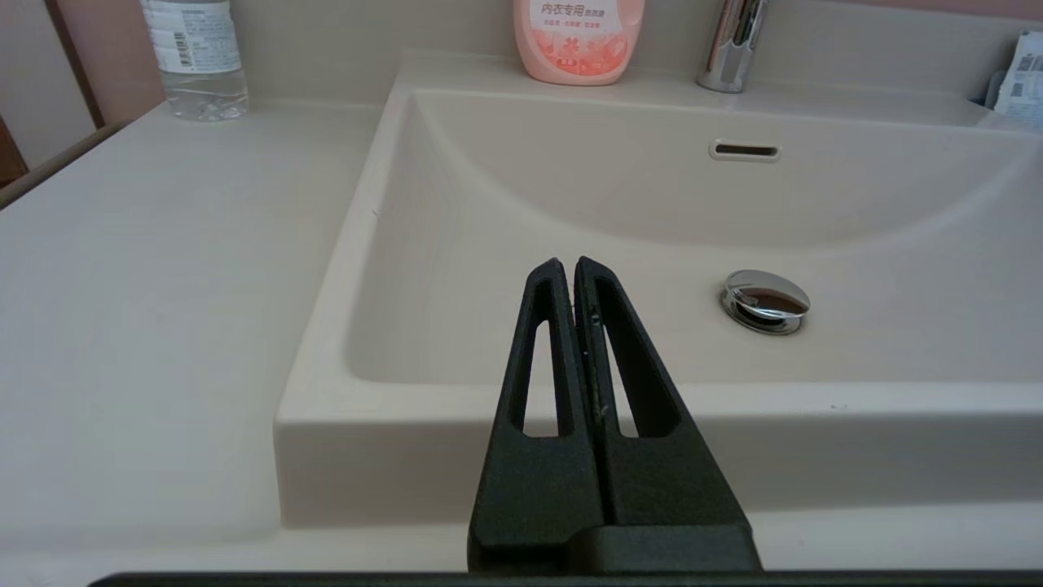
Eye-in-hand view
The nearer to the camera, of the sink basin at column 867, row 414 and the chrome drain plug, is the sink basin.
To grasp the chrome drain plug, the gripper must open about 61 millimetres.
